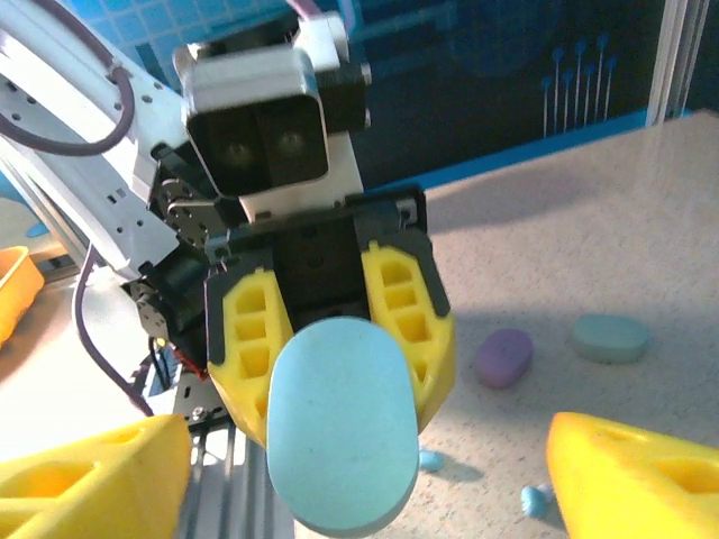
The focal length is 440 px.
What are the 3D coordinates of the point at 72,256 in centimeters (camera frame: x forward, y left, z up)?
(72.2, 47.9, 2.9)

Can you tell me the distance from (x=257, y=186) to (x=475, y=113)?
2.127 feet

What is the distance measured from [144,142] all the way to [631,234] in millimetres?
516

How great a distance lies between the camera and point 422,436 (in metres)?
0.379

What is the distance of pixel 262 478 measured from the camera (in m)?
0.382

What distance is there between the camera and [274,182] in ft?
0.523

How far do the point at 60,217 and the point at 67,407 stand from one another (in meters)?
0.332

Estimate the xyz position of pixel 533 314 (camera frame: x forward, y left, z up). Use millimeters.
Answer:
(455, -178, -42)

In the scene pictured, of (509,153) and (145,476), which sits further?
(509,153)

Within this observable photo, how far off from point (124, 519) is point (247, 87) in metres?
0.114

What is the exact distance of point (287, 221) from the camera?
188 millimetres

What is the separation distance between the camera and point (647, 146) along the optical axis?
0.656 meters

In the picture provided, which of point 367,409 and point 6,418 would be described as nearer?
point 367,409

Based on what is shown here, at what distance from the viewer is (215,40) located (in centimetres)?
20.3

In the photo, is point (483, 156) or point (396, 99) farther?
point (483, 156)

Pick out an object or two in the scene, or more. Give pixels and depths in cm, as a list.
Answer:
- speckled table [630, 203]: 55.9 cm

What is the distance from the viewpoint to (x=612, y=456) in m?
0.070

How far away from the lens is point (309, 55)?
143mm
